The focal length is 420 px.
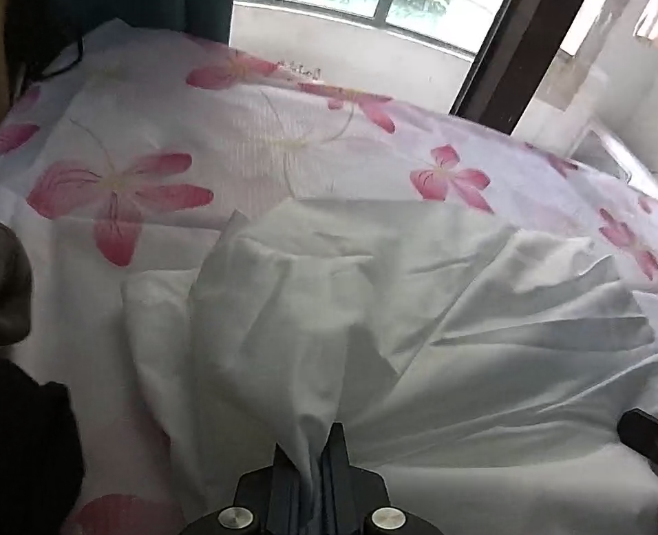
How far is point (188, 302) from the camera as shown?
165 millimetres

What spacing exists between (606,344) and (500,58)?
17.70 inches

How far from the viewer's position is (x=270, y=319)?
124 millimetres

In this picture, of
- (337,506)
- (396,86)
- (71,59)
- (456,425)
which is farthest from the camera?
(396,86)

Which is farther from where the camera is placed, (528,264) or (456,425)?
(528,264)

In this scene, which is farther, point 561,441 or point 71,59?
point 71,59

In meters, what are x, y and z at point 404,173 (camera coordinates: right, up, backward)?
(0.058, 0.073, -0.320)

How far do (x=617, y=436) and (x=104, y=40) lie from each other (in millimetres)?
437

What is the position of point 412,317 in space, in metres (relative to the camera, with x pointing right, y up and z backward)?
(0.030, -0.017, -0.148)

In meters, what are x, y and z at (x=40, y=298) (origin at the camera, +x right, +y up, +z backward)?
(-0.126, -0.010, -0.156)

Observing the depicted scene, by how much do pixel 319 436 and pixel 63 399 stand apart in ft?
0.27

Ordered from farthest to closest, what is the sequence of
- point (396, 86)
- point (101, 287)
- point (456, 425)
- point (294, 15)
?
point (396, 86), point (294, 15), point (101, 287), point (456, 425)

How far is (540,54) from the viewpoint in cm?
45.6

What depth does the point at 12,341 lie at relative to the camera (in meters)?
0.12

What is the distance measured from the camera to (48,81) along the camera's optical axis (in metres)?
0.24

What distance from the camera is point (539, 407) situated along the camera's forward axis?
14.5cm

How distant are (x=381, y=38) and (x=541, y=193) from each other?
1.57 m

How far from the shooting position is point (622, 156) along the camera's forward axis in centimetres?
177.2

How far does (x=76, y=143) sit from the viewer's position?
216 mm

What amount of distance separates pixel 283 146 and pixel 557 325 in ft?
0.71

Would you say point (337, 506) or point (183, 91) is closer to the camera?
point (337, 506)

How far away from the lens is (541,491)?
0.392 feet

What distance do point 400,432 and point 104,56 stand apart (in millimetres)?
334
